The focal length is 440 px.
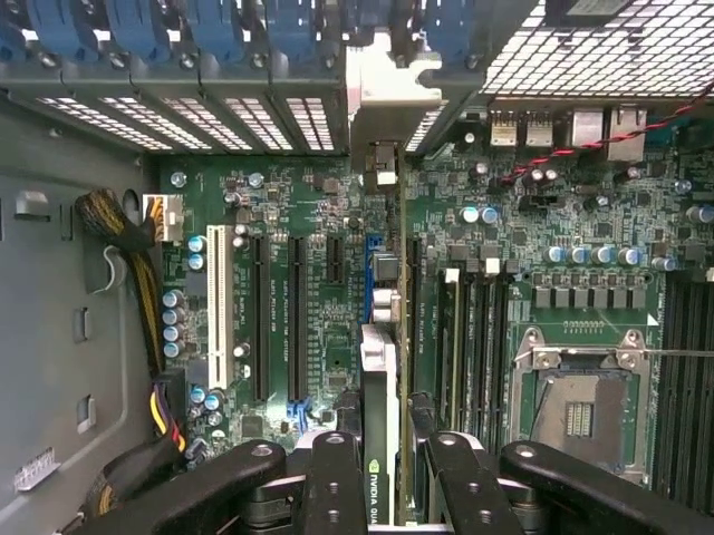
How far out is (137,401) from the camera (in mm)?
228

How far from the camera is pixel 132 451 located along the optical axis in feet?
0.615

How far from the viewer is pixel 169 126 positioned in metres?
0.178

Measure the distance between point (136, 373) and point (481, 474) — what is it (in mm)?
197

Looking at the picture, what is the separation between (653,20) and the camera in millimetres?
129

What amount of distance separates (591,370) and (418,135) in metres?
0.161

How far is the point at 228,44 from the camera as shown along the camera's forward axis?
0.117 metres

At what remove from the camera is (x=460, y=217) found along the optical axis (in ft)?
0.779

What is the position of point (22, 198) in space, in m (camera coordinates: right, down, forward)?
(-0.115, -0.026, 0.150)

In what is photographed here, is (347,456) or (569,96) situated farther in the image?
(569,96)

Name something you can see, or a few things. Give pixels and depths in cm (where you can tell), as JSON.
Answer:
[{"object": "gpu", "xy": [380, 369]}, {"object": "green motherboard", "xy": [301, 202], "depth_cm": 23.8}, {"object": "CPU socket", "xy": [581, 407], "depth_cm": 24.4}]

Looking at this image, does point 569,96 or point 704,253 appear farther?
point 704,253

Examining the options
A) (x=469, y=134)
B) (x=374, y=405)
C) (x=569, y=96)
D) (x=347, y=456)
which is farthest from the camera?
(x=469, y=134)

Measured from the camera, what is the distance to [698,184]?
0.236 metres

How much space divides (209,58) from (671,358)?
0.870 feet

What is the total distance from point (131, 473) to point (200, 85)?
0.157 metres

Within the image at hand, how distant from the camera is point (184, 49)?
124 mm

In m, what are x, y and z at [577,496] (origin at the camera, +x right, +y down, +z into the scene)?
(0.044, 0.044, 0.086)
